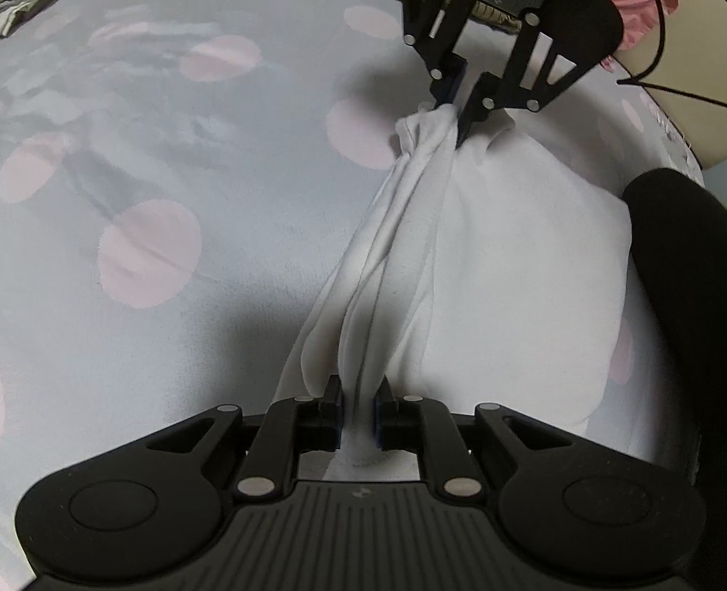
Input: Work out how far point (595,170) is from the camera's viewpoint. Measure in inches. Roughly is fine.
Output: 12
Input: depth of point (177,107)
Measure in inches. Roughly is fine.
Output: 8
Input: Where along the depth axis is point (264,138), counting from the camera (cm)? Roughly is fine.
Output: 21
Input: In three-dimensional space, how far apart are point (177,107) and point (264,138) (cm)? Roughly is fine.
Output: 7
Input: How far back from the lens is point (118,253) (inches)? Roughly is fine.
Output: 6
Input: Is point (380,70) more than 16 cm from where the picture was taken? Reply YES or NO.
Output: YES.
